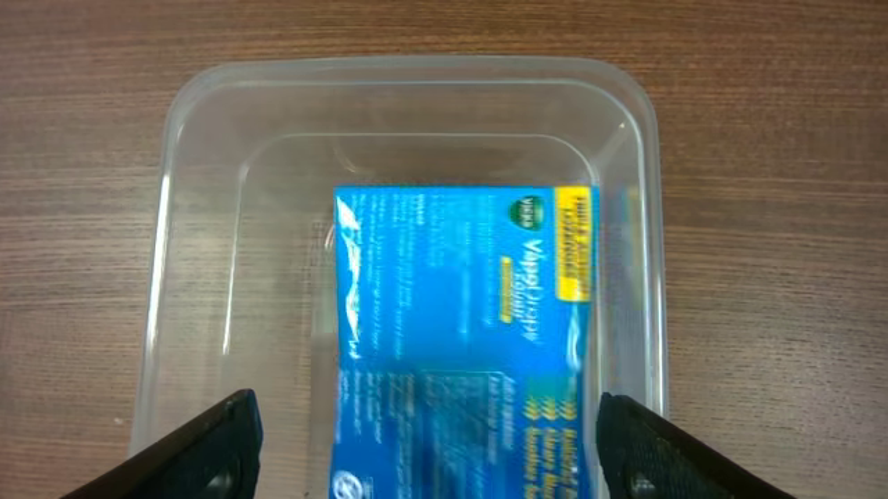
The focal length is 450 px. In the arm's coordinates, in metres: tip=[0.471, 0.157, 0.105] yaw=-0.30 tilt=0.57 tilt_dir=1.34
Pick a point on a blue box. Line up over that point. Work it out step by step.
Blue box: at (465, 347)
Spot straight below the gripper: (445, 384)
Error right in the picture ~ 0.006 m
Error up in the picture ~ 0.011 m
Picture right, in the arm's axes = (cos(yaw), sin(yaw)) = (cos(-0.30), sin(-0.30)) = (0.955, -0.296)
Picture up, in the arm's axes = (-sin(yaw), cos(yaw)) = (0.296, 0.955)
Move = error right * picture right + error up * picture up = 0.006 * (0.955, -0.296) + 0.011 * (0.296, 0.955) = (0.009, 0.009) m
New position = tip + move = (0.471, 0.157) + (0.009, 0.009) = (0.480, 0.166) m
Distance to move = sqrt(0.009**2 + 0.009**2) = 0.013 m
Lined up to begin with (within 0.02 m)? 0.013 < 0.02, so yes
